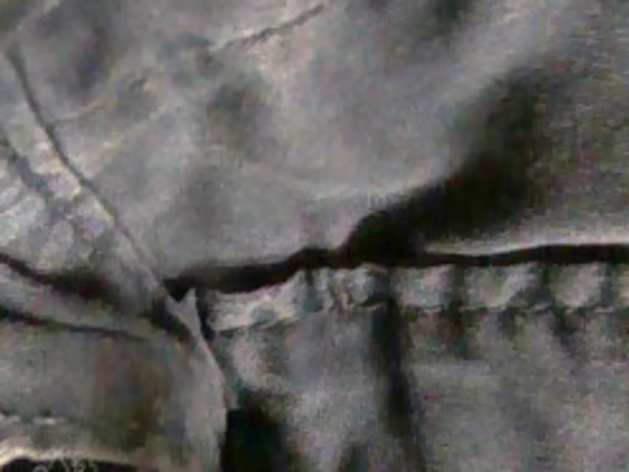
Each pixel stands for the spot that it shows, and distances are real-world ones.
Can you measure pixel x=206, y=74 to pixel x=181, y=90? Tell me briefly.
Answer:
Best guess: 0.4 centimetres.
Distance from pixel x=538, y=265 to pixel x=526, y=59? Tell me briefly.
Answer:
~3.3 centimetres
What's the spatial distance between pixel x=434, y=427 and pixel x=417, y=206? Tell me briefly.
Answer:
Straight line: 3.7 centimetres.
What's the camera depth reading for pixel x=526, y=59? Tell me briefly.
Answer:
Roughly 10.9 centimetres.
